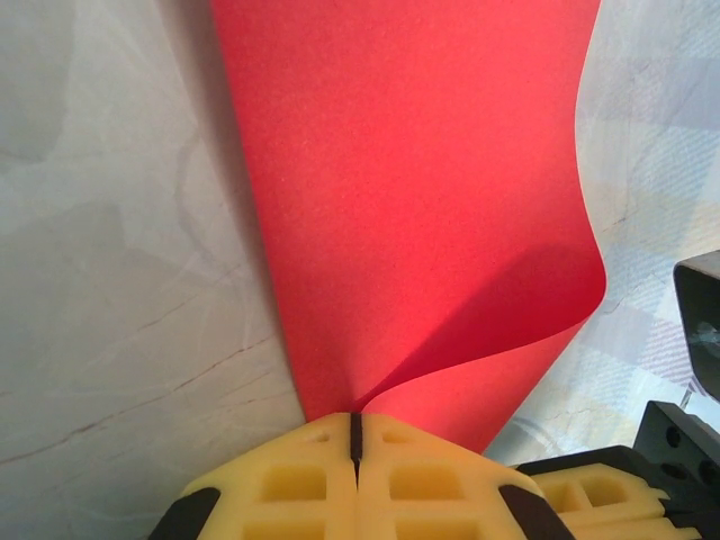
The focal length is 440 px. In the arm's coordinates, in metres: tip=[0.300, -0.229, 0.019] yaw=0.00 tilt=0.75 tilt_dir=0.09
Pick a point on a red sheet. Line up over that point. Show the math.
Red sheet: pixel (408, 124)
Spot straight below the gripper: (347, 431)
Gap right in the image: about 0.013 m
Gap up in the image: about 0.062 m
Image right, in the arm's axes = (cos(yaw), sin(yaw)) = (cos(0.00), sin(0.00)) = (1.000, 0.000)
Image up, in the arm's axes = (-sin(yaw), cos(yaw)) = (0.000, 1.000)
Move = gap right * image right + gap up * image up = 0.013 * (1.000, 0.000) + 0.062 * (0.000, 1.000) = (0.013, 0.062) m
Goal = tip + move = (0.300, -0.229) + (0.013, 0.062) = (0.313, -0.167) m
Distance to move = sqrt(0.013^2 + 0.062^2) = 0.063 m
Lined up to begin with (within 0.02 m)? 0.063 >= 0.02, so no
